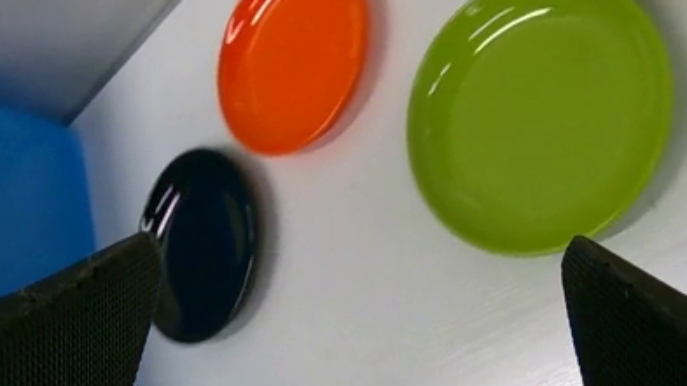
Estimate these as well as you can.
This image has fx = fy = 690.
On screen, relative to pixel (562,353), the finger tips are higher.
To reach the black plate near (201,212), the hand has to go left.
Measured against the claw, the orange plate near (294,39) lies left.
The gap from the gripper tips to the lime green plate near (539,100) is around 234 millimetres.
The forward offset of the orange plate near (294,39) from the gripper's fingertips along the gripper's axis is 305 millimetres.
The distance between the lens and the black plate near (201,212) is 530 millimetres.
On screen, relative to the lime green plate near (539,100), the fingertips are lower.
